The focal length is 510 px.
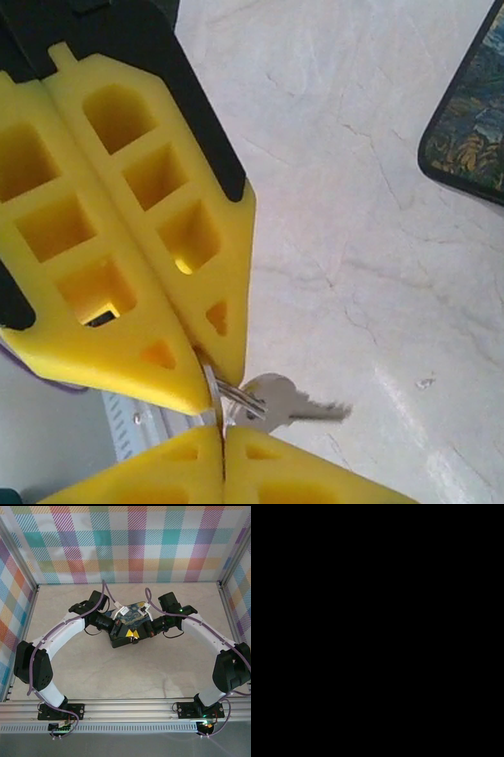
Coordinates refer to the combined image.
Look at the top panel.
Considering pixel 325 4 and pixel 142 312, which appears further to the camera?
pixel 325 4

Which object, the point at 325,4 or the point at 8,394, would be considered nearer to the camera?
the point at 325,4

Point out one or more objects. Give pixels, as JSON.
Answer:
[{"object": "key", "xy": [298, 402]}]

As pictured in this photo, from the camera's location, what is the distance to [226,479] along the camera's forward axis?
0.071m

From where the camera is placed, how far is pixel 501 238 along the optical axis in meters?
0.272

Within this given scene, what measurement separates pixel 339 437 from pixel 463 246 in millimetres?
136

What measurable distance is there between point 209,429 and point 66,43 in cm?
6.9

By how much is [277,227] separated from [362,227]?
0.077 metres

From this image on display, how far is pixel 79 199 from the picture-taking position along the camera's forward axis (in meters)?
0.079

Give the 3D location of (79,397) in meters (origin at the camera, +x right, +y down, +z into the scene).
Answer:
(-0.199, 0.168, 0.567)

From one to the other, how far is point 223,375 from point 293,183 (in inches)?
12.30

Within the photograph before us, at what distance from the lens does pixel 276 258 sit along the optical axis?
0.387m

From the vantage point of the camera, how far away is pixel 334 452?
0.315 metres

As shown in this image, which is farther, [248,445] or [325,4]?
[325,4]

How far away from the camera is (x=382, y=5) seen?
36.5 cm

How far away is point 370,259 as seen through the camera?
32.7cm

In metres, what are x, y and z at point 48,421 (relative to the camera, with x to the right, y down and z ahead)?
(-0.257, 0.213, 0.614)

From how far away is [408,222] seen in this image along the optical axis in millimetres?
313
